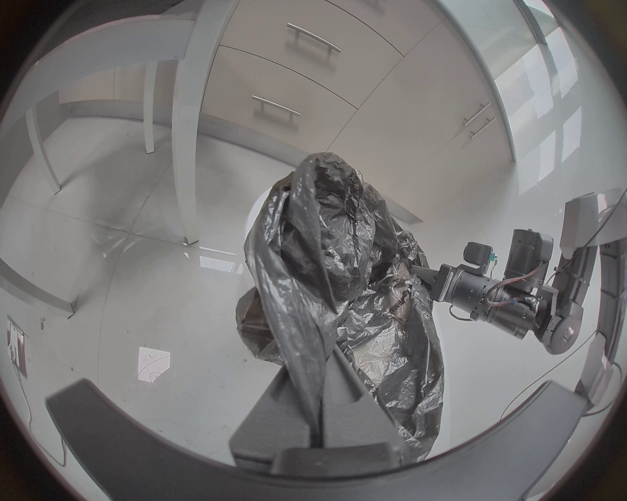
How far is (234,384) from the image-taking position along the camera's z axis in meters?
0.26

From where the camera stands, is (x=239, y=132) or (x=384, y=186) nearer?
(x=239, y=132)

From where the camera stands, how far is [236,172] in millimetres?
502

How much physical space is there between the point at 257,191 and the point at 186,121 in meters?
0.39

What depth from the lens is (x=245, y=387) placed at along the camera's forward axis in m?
0.27

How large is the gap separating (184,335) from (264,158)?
0.64m

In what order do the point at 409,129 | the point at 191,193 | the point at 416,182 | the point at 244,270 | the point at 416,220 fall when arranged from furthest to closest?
the point at 416,220, the point at 416,182, the point at 409,129, the point at 244,270, the point at 191,193

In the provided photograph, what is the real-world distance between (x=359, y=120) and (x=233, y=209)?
0.49 m

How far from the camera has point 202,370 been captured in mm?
242

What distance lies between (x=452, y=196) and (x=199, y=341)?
1.21 metres

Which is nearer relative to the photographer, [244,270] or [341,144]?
[244,270]

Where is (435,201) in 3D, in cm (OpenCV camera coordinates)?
(67.9, -28.1, 79.4)

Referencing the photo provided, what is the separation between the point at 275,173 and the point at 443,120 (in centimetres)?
66.5

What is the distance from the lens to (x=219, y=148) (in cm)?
51.0

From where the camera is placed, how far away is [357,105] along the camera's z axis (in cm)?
41.7

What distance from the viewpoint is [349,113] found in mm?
442

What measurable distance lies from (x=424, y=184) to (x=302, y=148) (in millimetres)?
601

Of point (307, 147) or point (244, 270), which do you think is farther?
point (307, 147)

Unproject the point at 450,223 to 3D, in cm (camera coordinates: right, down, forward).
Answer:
(79.4, -16.6, 80.2)

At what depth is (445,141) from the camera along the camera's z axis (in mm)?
487

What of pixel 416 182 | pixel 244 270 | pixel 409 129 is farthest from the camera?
pixel 416 182

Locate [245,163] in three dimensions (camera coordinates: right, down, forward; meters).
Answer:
(-0.244, -0.318, 0.540)

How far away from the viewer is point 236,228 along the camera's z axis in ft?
1.38
